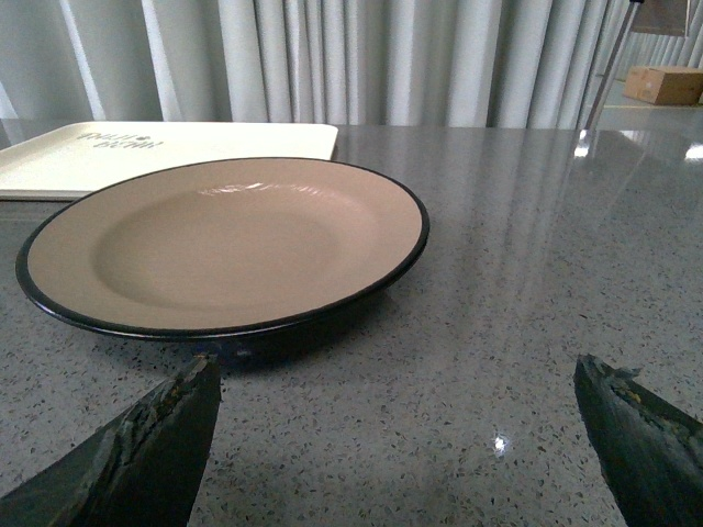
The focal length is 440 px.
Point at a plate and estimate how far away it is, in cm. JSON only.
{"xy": [221, 235], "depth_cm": 30.6}
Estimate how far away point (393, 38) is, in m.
0.627
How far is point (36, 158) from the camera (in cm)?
51.4
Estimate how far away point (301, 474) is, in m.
0.169
